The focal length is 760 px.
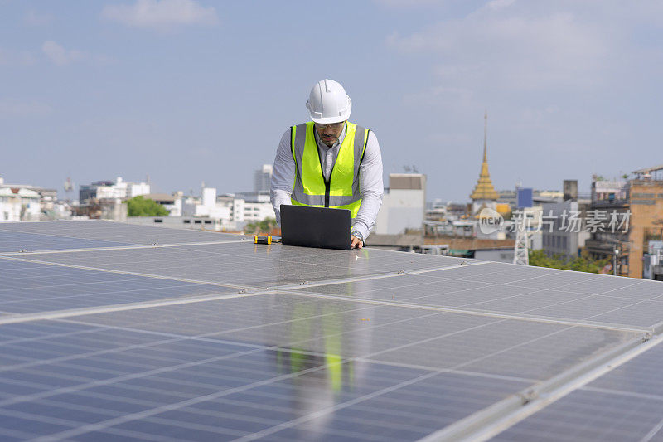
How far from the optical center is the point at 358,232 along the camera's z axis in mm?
8203

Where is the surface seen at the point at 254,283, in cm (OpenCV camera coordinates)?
(-58, 46, 567)

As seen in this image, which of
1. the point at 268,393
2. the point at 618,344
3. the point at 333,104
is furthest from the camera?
the point at 333,104

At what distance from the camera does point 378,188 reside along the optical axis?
8617 mm

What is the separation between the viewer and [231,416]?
2.54 metres

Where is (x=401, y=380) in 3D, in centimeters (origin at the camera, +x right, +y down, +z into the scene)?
(28, 64, 307)

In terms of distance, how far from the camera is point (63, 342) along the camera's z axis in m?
3.46

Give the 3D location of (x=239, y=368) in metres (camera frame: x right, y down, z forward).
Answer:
(-0.38, 0.61, 3.14)

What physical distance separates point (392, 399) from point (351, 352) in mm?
732

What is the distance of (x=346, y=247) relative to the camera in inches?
321

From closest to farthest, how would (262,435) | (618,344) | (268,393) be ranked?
(262,435)
(268,393)
(618,344)

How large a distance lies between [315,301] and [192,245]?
4.03 metres

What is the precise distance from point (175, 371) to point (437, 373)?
1087mm

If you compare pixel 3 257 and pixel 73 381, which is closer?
pixel 73 381

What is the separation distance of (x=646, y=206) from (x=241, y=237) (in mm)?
71597

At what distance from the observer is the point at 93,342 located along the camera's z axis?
3520 millimetres

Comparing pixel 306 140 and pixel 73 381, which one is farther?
pixel 306 140

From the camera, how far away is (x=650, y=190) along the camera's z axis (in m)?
73.9

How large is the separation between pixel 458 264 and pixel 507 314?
10.2 feet

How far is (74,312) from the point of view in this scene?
4219 mm

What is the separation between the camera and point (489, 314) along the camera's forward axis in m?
4.73

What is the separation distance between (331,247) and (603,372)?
5069 millimetres

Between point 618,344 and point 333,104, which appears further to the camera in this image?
point 333,104
